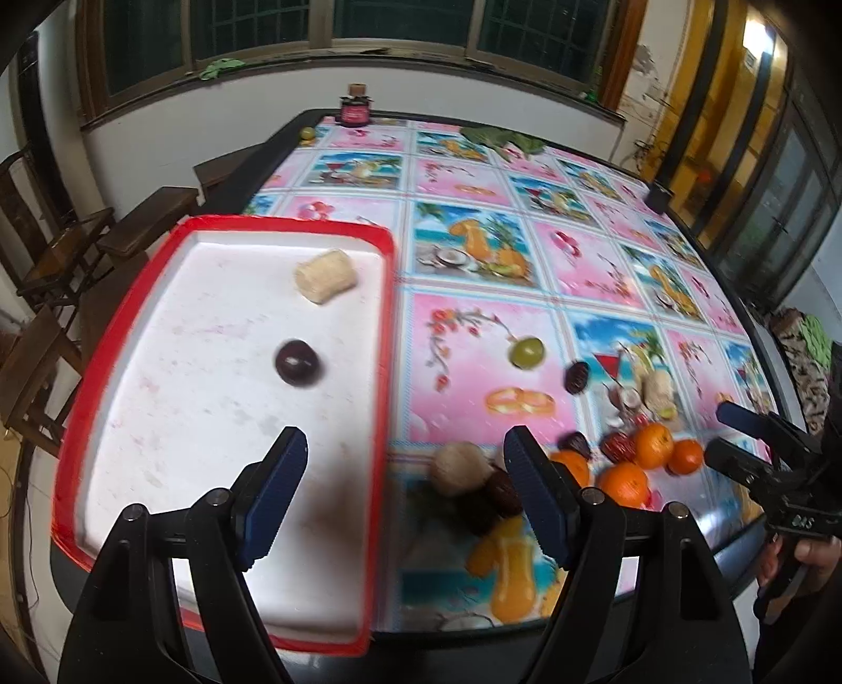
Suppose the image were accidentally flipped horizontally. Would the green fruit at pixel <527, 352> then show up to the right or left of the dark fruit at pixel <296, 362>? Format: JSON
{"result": "left"}
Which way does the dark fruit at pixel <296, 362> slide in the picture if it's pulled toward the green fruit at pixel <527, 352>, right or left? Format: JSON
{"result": "right"}
